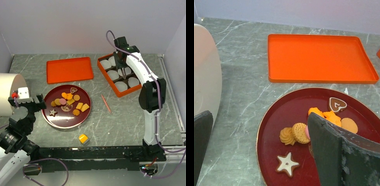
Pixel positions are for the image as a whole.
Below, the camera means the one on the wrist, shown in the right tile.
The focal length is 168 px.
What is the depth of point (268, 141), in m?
0.372
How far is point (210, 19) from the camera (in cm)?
63.6
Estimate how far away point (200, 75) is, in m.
0.271
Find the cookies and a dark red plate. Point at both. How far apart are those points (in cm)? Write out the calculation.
Cookies: pixel (300, 132), depth ≈ 36.1 cm
Dark red plate: pixel (273, 116), depth ≈ 40.8 cm
Offset across the image ≈ 6.3 cm
Depth offset = 40.8 - 36.1 = 4.7 cm
Distance = sqrt(offset across the image^2 + depth offset^2) = sqrt(6.3^2 + 4.7^2) = 7.9 cm
